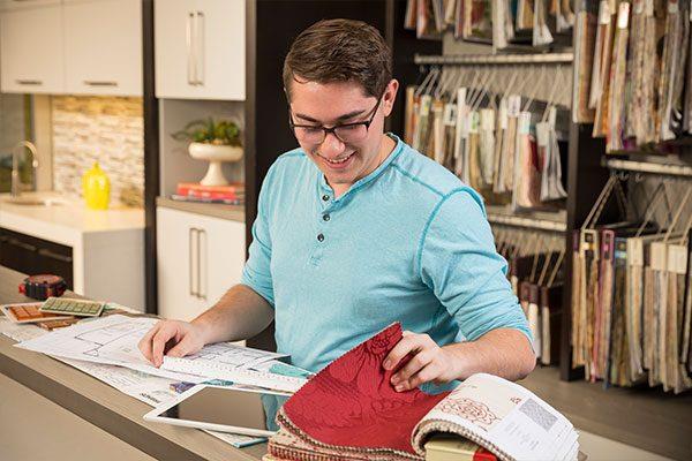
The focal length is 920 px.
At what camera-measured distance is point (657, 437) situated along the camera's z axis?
117 inches

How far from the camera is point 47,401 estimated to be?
208 cm

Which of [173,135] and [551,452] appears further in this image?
[173,135]

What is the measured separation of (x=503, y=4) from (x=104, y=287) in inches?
92.5

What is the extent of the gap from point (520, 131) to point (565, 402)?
1023mm

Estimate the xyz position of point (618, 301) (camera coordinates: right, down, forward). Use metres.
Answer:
(0.96, 0.25, 3.24)

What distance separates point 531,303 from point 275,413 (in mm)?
2229

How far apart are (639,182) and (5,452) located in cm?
245

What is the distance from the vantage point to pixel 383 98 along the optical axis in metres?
1.71

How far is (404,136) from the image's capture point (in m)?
3.99

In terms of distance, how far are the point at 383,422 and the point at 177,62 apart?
10.7ft

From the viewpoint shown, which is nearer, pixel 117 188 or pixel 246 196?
pixel 246 196

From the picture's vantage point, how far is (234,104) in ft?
15.5

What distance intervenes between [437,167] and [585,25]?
1.66 m

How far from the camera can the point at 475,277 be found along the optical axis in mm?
1654

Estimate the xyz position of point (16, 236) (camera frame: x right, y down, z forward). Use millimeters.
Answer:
(-1783, 34, 4992)

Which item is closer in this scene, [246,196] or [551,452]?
[551,452]

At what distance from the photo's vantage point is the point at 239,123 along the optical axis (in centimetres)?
474

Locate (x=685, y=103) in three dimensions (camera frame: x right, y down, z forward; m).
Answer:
(1.09, -0.41, 2.96)

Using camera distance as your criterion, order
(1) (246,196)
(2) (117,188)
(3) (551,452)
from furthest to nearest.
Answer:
1. (2) (117,188)
2. (1) (246,196)
3. (3) (551,452)

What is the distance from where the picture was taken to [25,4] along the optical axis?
5359 millimetres

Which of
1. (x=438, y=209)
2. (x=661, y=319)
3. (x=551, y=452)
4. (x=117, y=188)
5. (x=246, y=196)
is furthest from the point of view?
(x=117, y=188)

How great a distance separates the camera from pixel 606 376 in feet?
10.8
